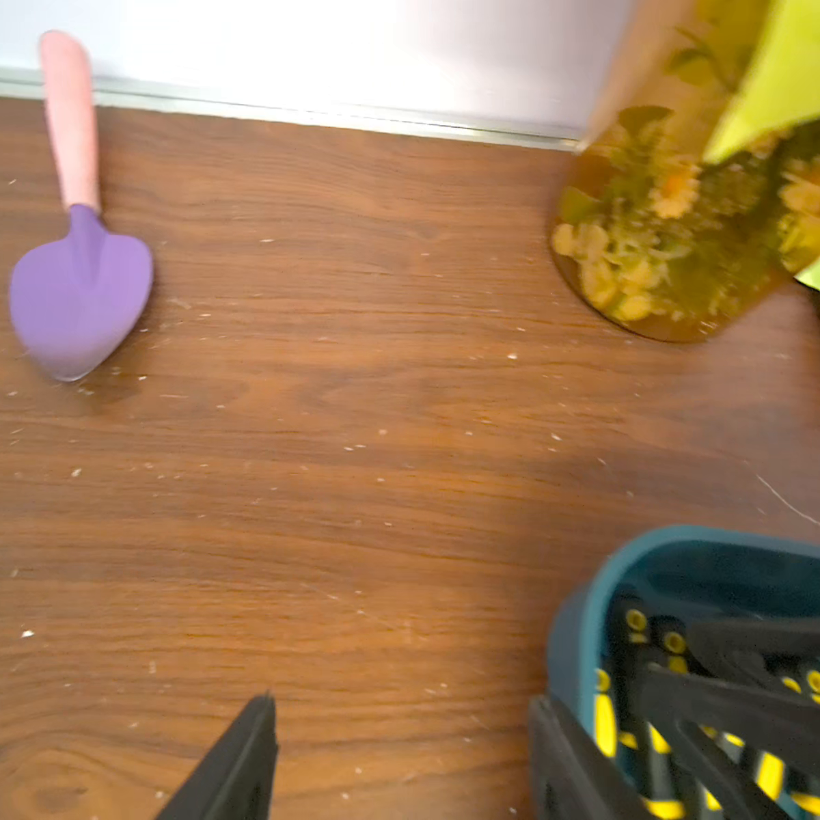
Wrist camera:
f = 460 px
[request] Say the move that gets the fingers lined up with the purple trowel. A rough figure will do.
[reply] 17 centimetres to the left and 5 centimetres up to line up with the purple trowel.
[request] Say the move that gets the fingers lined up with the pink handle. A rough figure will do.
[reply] 20 centimetres to the left and 13 centimetres up to line up with the pink handle.
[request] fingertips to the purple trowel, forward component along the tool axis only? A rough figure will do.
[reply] Roughly 20 centimetres.
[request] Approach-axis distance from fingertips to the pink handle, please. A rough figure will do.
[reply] The pink handle: 27 centimetres.
